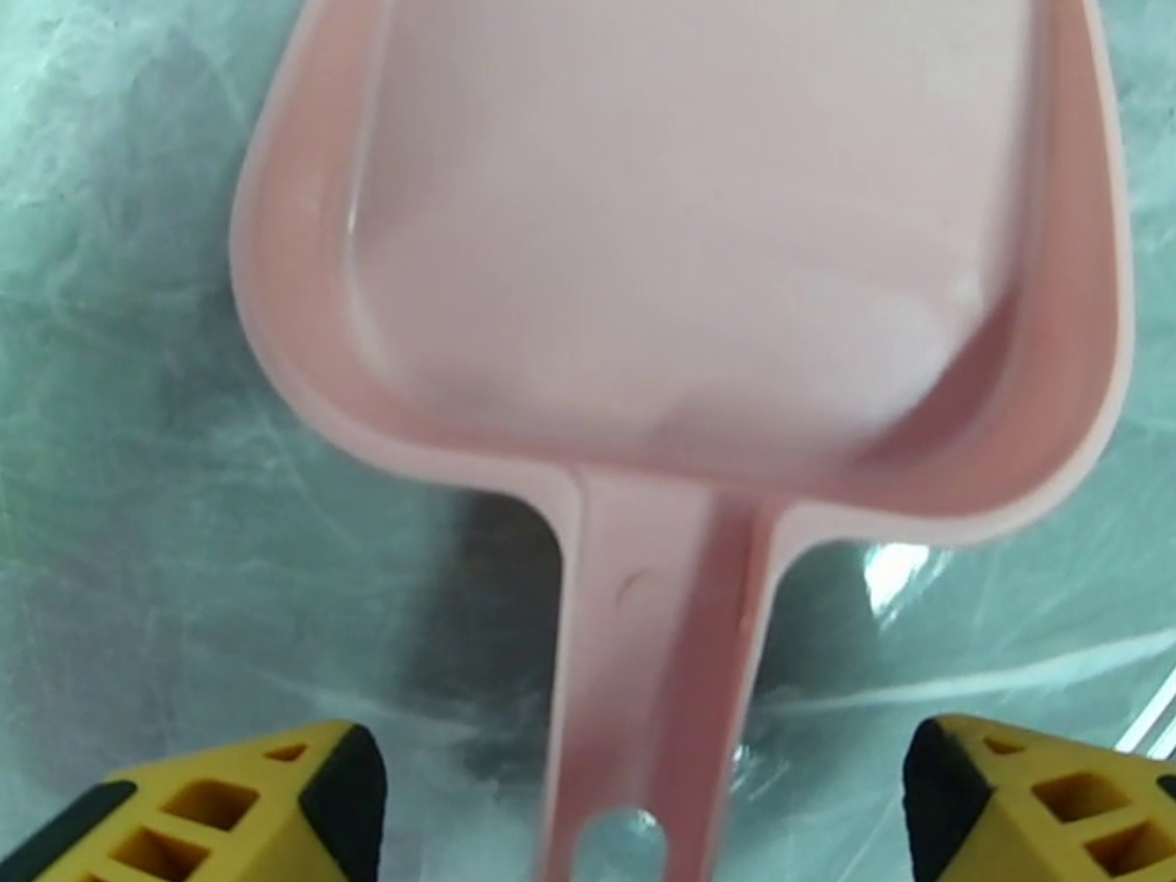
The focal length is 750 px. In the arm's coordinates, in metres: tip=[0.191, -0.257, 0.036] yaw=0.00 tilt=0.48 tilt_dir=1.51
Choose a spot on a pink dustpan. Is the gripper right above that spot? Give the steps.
Pink dustpan: pixel (680, 215)
Going straight down, the gripper lands at: (659, 670)
Gap right in the image ≈ 0.003 m
Gap up in the image ≈ 0.078 m
Image right, in the arm's axes = (cos(yaw), sin(yaw)) = (cos(0.00), sin(0.00)) = (1.000, 0.000)
Image up, in the arm's axes = (-sin(yaw), cos(yaw)) = (0.000, 1.000)
Move = gap right × image right + gap up × image up = 0.003 × (1.000, 0.000) + 0.078 × (0.000, 1.000) = (0.003, 0.078) m
New position = tip + move = (0.191, -0.257) + (0.003, 0.078) = (0.194, -0.179) m
Length of the move = √(0.003² + 0.078²) = 0.078 m
Lined up (within 0.02 m)? 0.078 ≥ 0.02, so no
